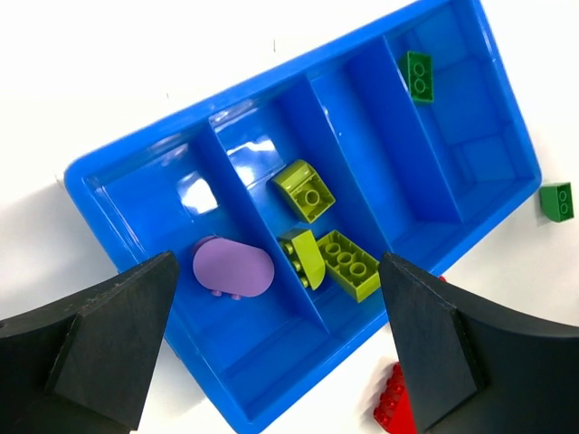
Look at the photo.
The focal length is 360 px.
The gripper is over the green brick at pixel (414, 65) and must go to the green lego at pixel (306, 193). Which way across the image should it move, left or right?
=> Left.
If a bug swapped left and right in a detector, which object would it wrongly call the right one, the green lego at pixel (306, 193) or the green brick at pixel (414, 65)?
=> The green lego.
